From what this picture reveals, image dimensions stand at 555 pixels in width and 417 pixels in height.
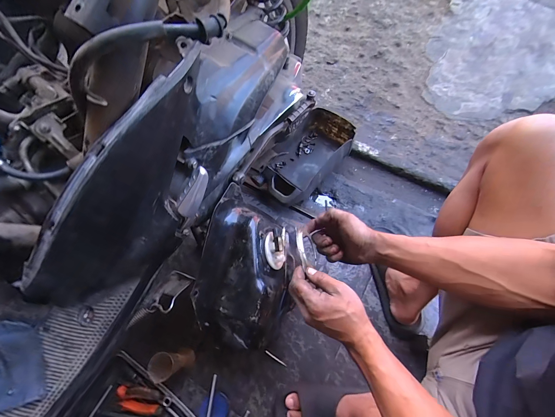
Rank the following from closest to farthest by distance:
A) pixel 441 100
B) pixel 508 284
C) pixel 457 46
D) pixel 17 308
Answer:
pixel 508 284 → pixel 17 308 → pixel 441 100 → pixel 457 46

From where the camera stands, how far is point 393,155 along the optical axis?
0.868 metres

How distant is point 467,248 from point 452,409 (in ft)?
0.772

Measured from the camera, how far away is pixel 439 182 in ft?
2.698

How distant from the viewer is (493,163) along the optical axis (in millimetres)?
408

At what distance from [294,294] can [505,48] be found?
1333 mm

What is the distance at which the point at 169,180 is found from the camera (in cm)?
34.4

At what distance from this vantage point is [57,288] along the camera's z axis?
38.1cm

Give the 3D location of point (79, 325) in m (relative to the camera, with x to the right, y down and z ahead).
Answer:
(-0.312, 0.183, 0.414)

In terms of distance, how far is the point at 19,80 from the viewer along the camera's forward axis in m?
0.332

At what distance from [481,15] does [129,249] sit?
159.5cm

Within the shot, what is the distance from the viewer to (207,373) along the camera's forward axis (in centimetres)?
63.2

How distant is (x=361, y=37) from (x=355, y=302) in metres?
1.120

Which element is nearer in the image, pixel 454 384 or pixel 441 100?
pixel 454 384

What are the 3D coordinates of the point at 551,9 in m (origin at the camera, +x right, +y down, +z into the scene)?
(1.173, -0.849, 1.125)

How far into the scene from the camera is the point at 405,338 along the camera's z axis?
622 millimetres

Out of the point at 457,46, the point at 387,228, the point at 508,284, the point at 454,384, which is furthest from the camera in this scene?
the point at 457,46

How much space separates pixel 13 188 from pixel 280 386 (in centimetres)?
61.9

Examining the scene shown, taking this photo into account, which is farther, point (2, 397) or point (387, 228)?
point (387, 228)

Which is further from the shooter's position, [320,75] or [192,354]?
[320,75]

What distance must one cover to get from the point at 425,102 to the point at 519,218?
728mm

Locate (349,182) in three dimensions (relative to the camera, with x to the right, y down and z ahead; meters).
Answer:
(0.232, -0.083, 0.851)

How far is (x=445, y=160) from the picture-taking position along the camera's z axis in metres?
0.853
